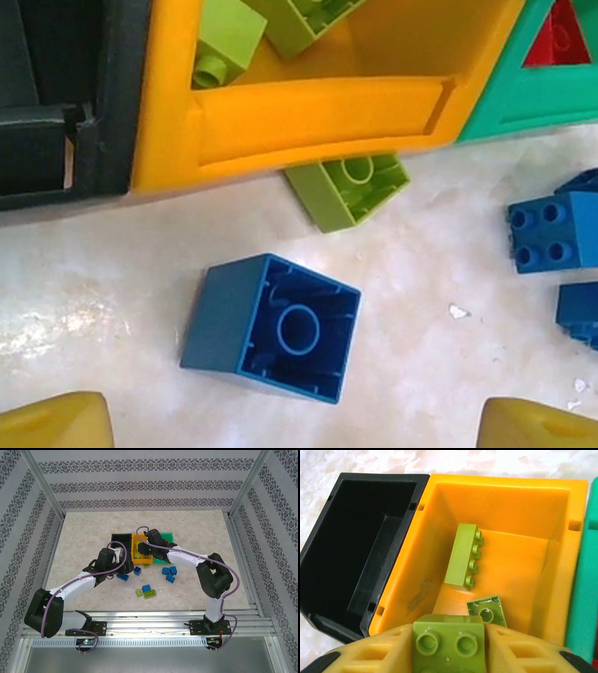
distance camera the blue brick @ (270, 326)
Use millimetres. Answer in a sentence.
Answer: From the viewpoint of this photo, the blue brick @ (270, 326) is 167 mm away.
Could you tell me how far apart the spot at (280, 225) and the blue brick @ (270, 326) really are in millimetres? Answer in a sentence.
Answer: The straight-line distance between the spot at (280, 225) and the blue brick @ (270, 326) is 53 mm.
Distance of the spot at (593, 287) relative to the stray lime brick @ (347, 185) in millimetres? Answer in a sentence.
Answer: Going straight from the stray lime brick @ (347, 185) to the spot at (593, 287) covers 138 mm.
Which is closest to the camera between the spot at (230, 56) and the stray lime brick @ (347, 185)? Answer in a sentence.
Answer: Comparing how far the spot at (230, 56) and the stray lime brick @ (347, 185) are from the camera, the nearer is the spot at (230, 56).
